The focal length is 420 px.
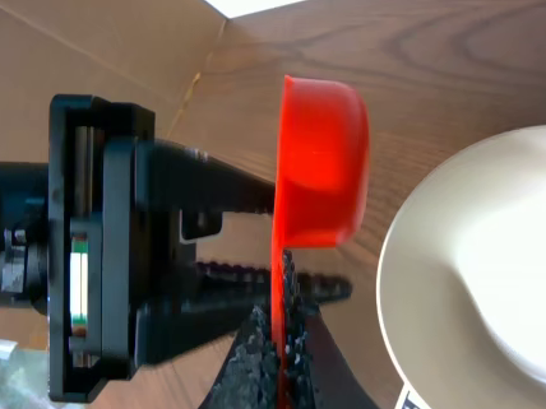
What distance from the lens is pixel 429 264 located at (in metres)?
0.278

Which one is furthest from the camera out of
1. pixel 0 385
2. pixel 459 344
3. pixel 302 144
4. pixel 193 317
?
pixel 0 385

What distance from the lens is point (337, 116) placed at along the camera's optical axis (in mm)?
115

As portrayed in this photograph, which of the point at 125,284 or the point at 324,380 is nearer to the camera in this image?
the point at 324,380

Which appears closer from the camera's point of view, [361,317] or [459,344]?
[459,344]

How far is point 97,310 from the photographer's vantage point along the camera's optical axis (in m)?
0.126

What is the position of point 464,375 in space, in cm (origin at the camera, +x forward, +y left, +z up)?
(24.5, -11.3, -10.0)

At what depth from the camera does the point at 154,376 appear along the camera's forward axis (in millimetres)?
600

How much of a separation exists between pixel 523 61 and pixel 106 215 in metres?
0.371

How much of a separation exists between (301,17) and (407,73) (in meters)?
0.278

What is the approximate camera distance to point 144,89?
2.716ft

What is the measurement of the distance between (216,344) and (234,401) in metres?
0.486

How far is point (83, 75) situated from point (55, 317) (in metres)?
0.751

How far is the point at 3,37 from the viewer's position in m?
0.685

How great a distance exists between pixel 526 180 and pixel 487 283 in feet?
0.241

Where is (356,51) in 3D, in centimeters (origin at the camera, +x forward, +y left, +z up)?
(52.2, -10.6, 19.5)

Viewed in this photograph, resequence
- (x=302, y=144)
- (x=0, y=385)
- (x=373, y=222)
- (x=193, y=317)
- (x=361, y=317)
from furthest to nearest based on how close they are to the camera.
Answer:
(x=0, y=385), (x=373, y=222), (x=361, y=317), (x=193, y=317), (x=302, y=144)

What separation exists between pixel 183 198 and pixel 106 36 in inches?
30.18

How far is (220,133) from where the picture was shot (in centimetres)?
71.4

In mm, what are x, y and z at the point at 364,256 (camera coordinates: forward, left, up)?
(403, -88, -50)

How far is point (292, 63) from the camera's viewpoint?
0.623 meters

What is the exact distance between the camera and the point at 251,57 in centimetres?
73.0

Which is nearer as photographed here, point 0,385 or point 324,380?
point 324,380
